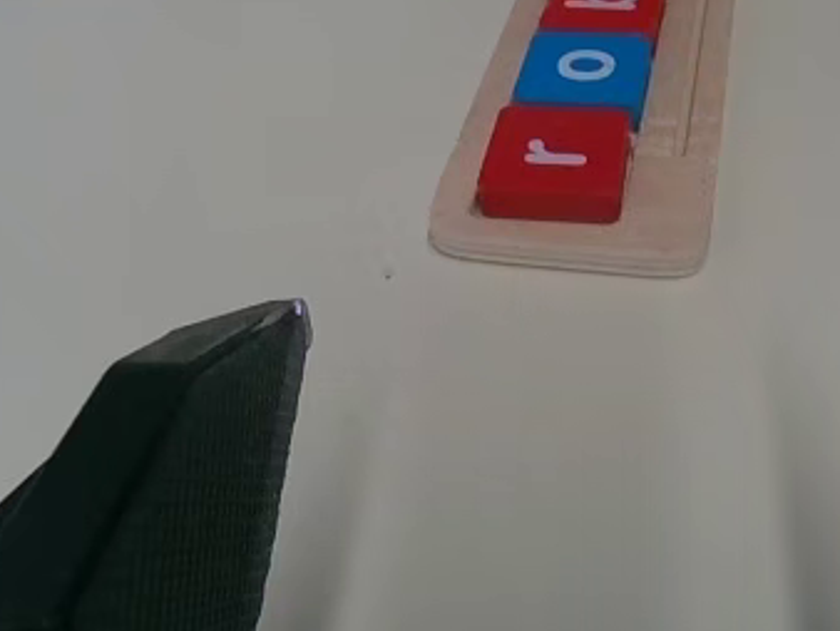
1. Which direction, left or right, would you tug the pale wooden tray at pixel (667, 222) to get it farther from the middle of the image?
Right.
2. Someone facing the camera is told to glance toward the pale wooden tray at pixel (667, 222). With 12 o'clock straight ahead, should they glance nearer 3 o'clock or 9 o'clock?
9 o'clock.
